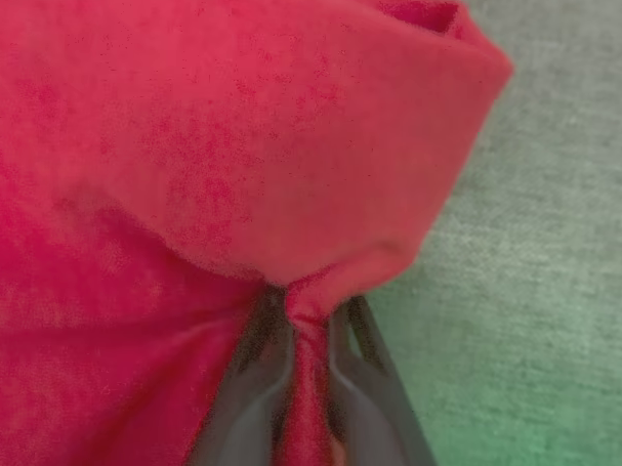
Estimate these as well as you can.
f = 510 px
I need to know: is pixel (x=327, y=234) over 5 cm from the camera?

Yes

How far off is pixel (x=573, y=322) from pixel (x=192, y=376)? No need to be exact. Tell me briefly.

~7 cm

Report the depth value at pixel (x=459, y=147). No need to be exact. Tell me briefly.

9 cm or so.

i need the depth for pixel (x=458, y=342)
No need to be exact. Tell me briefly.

About 9 cm from the camera.

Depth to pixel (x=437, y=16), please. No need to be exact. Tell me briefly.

Maybe 9 cm.

